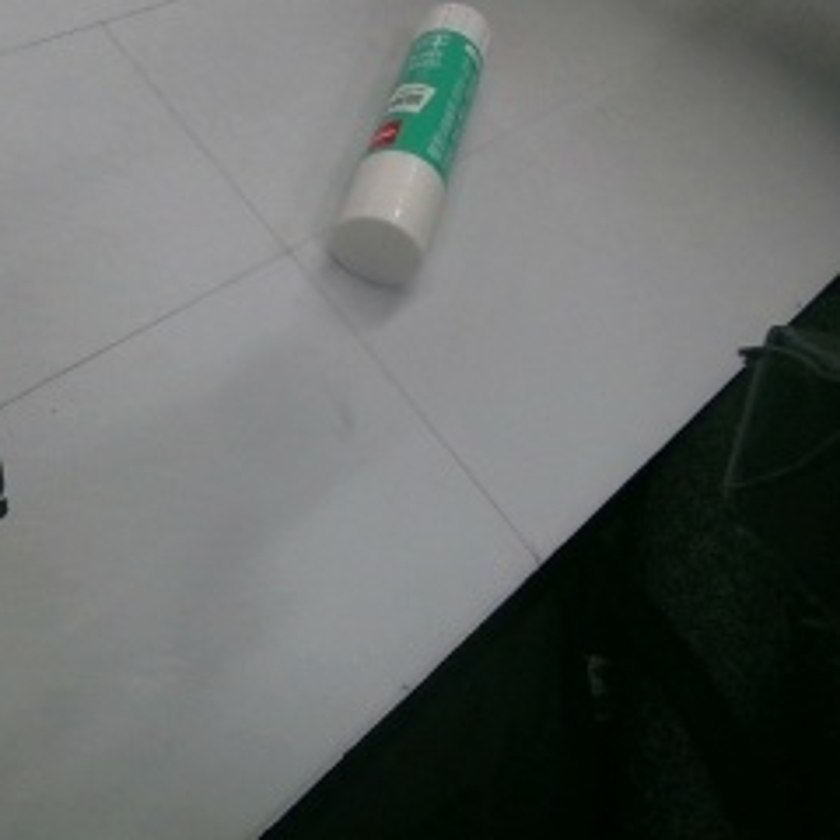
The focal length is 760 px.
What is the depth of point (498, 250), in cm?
23.4
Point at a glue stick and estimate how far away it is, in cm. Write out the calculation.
Position in the image: (390, 211)
Opposite edges: (379, 127), (453, 157)
Span in pixels = √((453 - 379)² + (157 - 127)²) = 80 px
Actual span ≈ 2.2 cm
Depth = focal length × actual span / span in pixels = 760 × 2.2 / 80 = 20.9 cm
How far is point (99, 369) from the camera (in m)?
0.182
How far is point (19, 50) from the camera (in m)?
0.213
